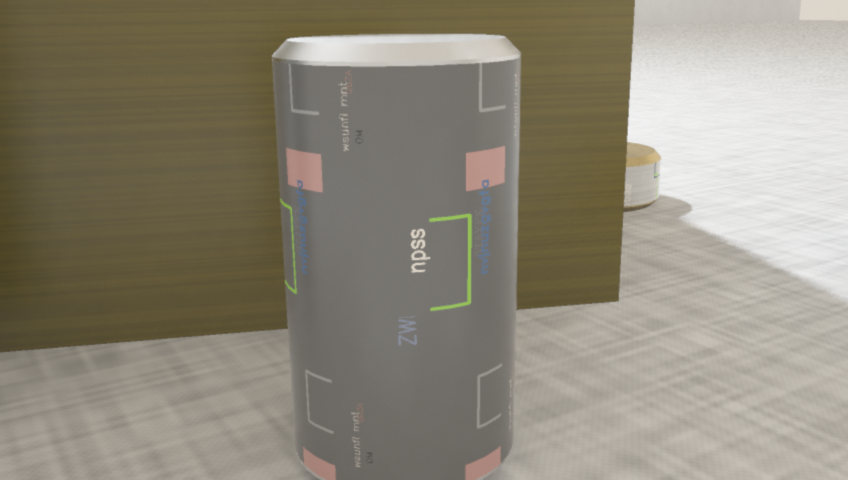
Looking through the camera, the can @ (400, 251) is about twenty-one centimetres away.
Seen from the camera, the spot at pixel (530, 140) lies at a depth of thirty-five centimetres.
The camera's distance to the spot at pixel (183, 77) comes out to thirty-two centimetres.
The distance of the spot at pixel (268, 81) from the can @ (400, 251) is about fifteen centimetres.
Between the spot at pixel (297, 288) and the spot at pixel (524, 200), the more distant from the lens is the spot at pixel (524, 200).
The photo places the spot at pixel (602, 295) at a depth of thirty-eight centimetres.
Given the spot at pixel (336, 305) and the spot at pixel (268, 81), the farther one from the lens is the spot at pixel (268, 81).
